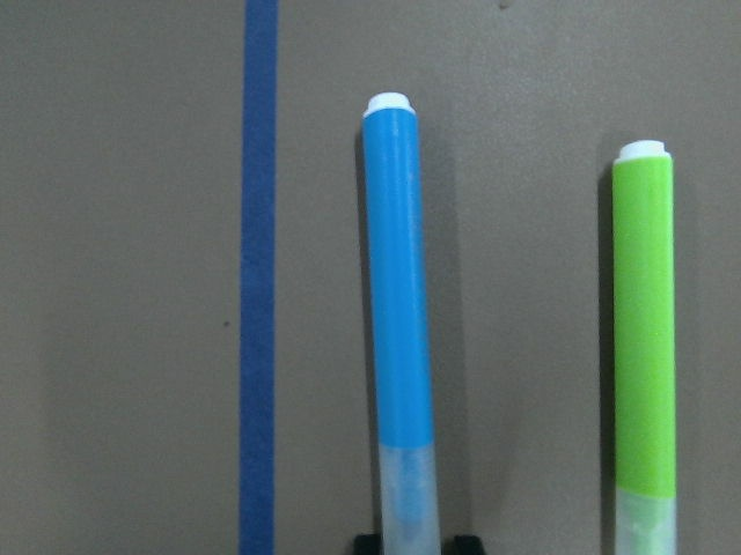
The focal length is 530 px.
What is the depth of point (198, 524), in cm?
15.3
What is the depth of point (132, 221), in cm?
15.9
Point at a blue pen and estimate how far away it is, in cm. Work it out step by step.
Position in the image: (396, 334)
Endpoints: (372, 325), (426, 323)
Size in pixels = sqrt((426 - 372)^2 + (325 - 323)^2) = 54 px
Physical size: about 1.5 cm
Distance = focal length * physical size / size in pixels = 530 * 1.5 / 54 = 14.7 cm
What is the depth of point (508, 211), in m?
0.159
